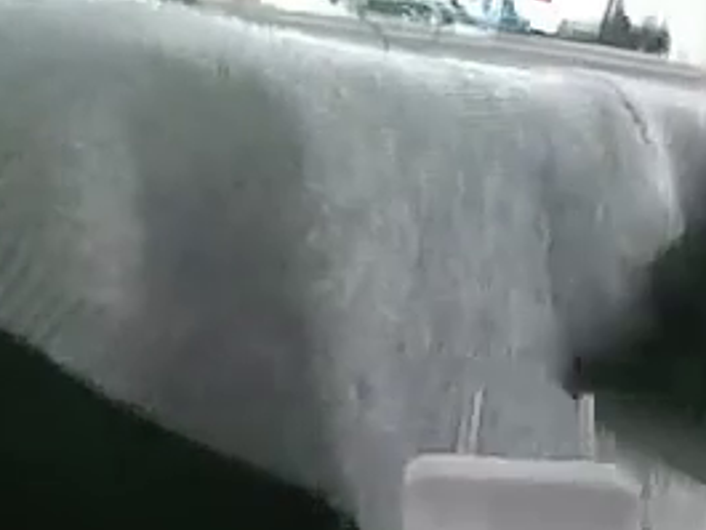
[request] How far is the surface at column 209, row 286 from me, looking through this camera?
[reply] 38.9 centimetres
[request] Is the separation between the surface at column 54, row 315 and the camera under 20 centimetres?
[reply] no
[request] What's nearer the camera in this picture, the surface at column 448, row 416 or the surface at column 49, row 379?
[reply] the surface at column 448, row 416
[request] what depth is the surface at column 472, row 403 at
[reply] 38.4 centimetres
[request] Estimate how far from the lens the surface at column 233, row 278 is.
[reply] 38.7 centimetres
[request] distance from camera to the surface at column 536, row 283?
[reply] 38.6 centimetres
